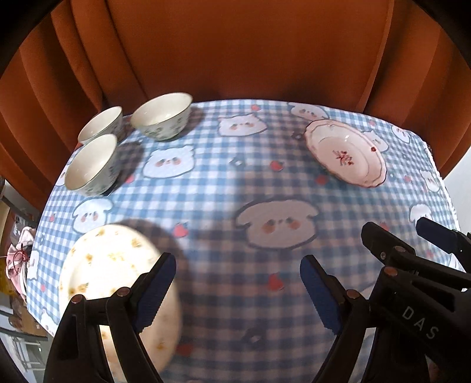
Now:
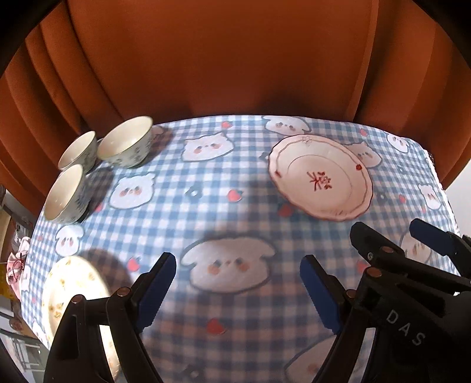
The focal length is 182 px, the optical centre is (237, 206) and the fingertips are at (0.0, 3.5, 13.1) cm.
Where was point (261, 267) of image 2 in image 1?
[309, 225]
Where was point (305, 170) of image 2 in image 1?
[331, 149]
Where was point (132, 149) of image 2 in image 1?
[174, 119]
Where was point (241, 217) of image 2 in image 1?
[285, 183]
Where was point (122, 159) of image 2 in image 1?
[162, 128]
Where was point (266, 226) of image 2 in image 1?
[307, 191]
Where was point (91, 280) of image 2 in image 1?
[135, 247]
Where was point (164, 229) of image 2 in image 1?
[212, 194]
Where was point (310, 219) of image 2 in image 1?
[341, 187]
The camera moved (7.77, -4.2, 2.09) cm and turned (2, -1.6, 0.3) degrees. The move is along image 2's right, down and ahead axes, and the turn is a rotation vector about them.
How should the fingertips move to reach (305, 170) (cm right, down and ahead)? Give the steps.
Same point in image 1: (331, 149)
Lens distortion: too large to triangulate
Depth by eye ≈ 28.5 cm
Right of the camera ≈ 11.5 cm
Down from the camera ≈ -5.9 cm
From the fingertips = (right, down, depth) - fingertips = (11.5, -5.9, 28.5) - (0.0, 3.5, 13.1) = (11.5, -9.4, 15.4) cm
Between the fingers? no
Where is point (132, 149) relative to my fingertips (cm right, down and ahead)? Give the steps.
Same point in image 1: (174, 119)
Lens distortion: too large to triangulate
Depth by eye ≈ 25.7 cm
Right of the camera ≈ -17.5 cm
Down from the camera ≈ -9.5 cm
From the fingertips = (right, down, depth) - fingertips = (-17.5, -9.5, 25.7) - (0.0, 3.5, 13.1) = (-17.5, -13.0, 12.6) cm
Between the fingers? no
